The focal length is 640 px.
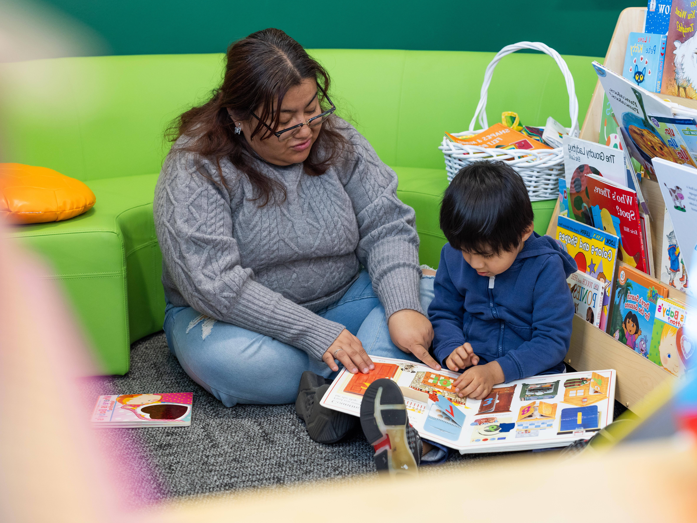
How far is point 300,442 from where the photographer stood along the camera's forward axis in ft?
4.76

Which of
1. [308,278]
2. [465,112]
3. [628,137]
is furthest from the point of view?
[465,112]

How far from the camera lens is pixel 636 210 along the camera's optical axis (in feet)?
4.33

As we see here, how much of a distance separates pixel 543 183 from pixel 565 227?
0.23 metres

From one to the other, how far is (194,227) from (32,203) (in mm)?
464

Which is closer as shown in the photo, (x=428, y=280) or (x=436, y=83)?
(x=428, y=280)

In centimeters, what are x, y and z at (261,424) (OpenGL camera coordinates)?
(-21, -39, -154)

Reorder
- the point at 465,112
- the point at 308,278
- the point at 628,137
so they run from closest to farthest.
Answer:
1. the point at 628,137
2. the point at 308,278
3. the point at 465,112

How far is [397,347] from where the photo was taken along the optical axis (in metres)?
1.56

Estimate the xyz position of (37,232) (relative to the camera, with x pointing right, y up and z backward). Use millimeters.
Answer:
(-765, 72, -1617)

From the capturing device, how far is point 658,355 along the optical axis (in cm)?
128

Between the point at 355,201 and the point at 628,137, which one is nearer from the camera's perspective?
the point at 628,137

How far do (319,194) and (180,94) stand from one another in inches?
40.6

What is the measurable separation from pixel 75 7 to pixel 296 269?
160 cm

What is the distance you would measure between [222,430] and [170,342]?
0.34 meters

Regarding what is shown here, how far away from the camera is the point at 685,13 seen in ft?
4.21

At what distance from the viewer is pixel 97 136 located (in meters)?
2.24

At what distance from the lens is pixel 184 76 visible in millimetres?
2385

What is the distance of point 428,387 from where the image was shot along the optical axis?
138 centimetres

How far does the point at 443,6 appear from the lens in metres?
3.00

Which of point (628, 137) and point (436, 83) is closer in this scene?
point (628, 137)

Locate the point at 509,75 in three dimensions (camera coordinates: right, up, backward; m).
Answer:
(0.59, 0.68, -2.33)

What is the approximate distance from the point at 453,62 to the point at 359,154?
925 millimetres
